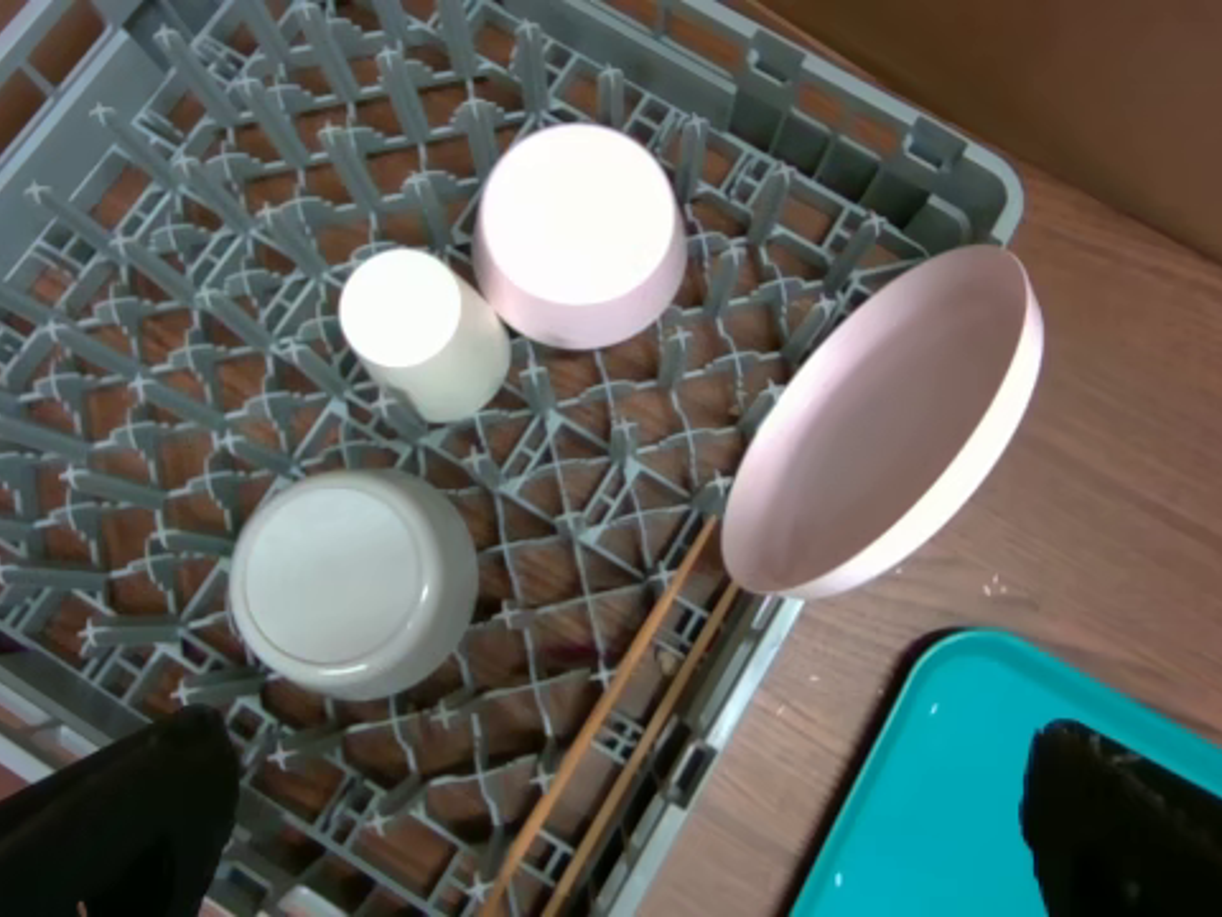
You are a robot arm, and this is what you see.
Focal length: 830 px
> which one closer to camera, the white cup located at column 357, row 561 or the teal serving tray?
the white cup
> I'm wondering whether the white cup located at column 357, row 561 is less wide than 6 centimeters. Answer yes or no.
no
> Distance of the pale-pink dish located at column 877, row 447 relative to the teal serving tray located at column 922, row 854 (centimetres)?
23.6 centimeters
